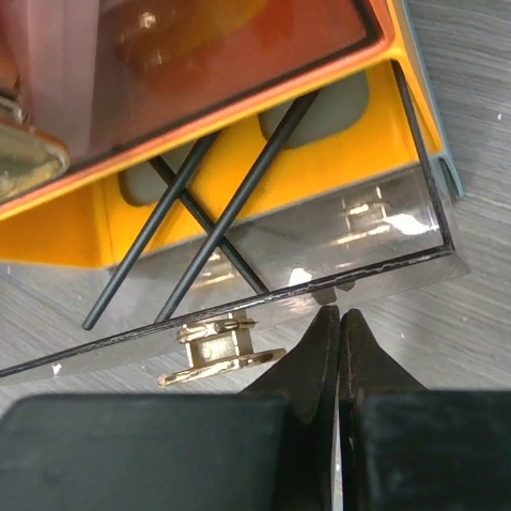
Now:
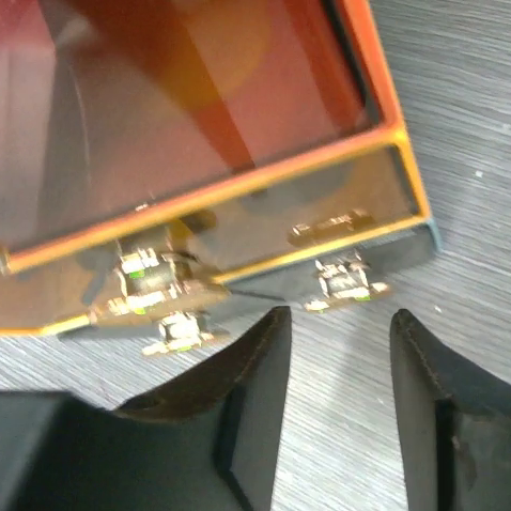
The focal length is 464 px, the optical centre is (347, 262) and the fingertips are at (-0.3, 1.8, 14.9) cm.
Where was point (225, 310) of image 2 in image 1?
[257, 250]
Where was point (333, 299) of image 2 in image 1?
[356, 236]
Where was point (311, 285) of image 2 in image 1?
[336, 223]
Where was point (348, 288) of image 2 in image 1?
[370, 226]
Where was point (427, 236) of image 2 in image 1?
[442, 171]
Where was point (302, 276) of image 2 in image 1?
[327, 215]
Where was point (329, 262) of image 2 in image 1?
[354, 201]
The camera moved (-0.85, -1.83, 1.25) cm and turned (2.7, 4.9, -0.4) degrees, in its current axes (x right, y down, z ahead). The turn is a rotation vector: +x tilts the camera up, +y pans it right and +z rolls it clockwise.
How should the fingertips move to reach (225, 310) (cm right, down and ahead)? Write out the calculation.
Same point in image 1: (257, 250)
Lens distortion: small
Corrected for the turn = (257, 250) rotated by (-2.7, -4.9, 0.4) degrees = (215, 271)
Disparity in y = 271 - 310 = -39 px
Pixels from centre = 271 - 262 = 9 px
Depth = (focal length · move down - pixels from centre · move ahead) / disparity = (464 · (-1.83) - 9 · 1.25) / (-39) = (-849.12 - 11.25) / (-39) = -860.37 / (-39) = 22.1 cm
Right of the camera = (x - centre x) · depth / focal length = (225 - 347) · 22.1 / 464 = -5.8 cm
Down from the camera = (y - centre y) · depth / focal length = (310 - 262) · 22.1 / 464 = 2.3 cm
From the fingertips = (right, down, depth) - fingertips = (-5.8, 2.3, 22.1) - (-0.3, 1.8, 14.9) = (-5.5, 0.5, 7.2) cm
Between the fingers? no
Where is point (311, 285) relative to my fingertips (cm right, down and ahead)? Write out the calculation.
Same point in image 1: (336, 223)
Lens distortion: small
Corrected for the turn = (336, 223) rotated by (-2.7, -4.9, 0.4) degrees = (296, 245)
Disparity in y = 245 - 285 = -40 px
Pixels from centre = 245 - 262 = -17 px
Depth = (focal length · move down - pixels from centre · move ahead) / disparity = (464 · (-1.83) - (-17) · 1.25) / (-40) = (-849.12 - (-21.25)) / (-40) = -827.87 / (-40) = 20.7 cm
Right of the camera = (x - centre x) · depth / focal length = (311 - 347) · 20.7 / 464 = -1.6 cm
Down from the camera = (y - centre y) · depth / focal length = (285 - 262) · 20.7 / 464 = 1.0 cm
From the fingertips = (right, down, depth) - fingertips = (-1.6, 1.0, 20.7) - (-0.3, 1.8, 14.9) = (-1.3, -0.8, 5.8) cm
Between the fingers? no
